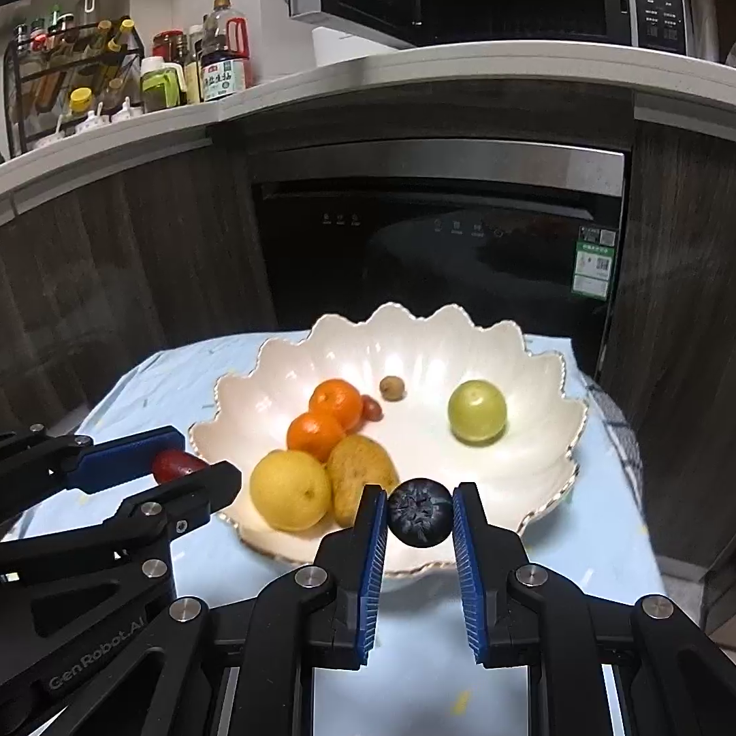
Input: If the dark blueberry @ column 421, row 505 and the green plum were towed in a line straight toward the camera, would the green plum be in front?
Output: No
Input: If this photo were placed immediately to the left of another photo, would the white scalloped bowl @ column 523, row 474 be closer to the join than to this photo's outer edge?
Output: Yes
